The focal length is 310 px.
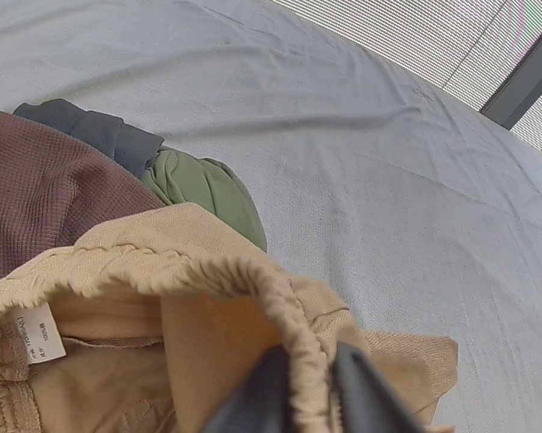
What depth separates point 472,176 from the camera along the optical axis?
1.899 ft

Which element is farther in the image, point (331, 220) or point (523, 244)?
point (523, 244)

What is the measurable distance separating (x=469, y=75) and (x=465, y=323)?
123.3 cm

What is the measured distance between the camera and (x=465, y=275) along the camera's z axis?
1.209ft

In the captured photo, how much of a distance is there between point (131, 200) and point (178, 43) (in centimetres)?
37.2

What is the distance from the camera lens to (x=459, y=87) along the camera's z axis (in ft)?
3.72

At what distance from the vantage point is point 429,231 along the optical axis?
0.40m

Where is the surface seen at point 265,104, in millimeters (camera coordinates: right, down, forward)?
(-10, -160, 429)

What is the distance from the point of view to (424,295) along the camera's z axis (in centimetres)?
32.2

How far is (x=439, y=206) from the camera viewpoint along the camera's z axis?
446mm

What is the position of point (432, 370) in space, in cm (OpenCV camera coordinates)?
(9.1, 9.2, 15.6)

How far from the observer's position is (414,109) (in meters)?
0.68

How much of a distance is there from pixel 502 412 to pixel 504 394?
23 millimetres

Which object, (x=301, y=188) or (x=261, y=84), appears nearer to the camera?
(x=301, y=188)

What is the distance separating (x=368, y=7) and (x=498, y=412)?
119.6 centimetres

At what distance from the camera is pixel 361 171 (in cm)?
41.8

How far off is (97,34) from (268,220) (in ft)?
1.26

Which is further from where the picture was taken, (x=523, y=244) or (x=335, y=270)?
(x=523, y=244)

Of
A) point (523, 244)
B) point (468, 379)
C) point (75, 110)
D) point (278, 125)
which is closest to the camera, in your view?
point (75, 110)

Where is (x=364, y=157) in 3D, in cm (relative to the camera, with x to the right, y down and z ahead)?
(13.9, -8.8, 44.5)

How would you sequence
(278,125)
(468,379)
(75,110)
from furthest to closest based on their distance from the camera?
(278,125)
(468,379)
(75,110)

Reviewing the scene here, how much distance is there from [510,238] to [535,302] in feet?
0.45

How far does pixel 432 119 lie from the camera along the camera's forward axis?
2.289 ft
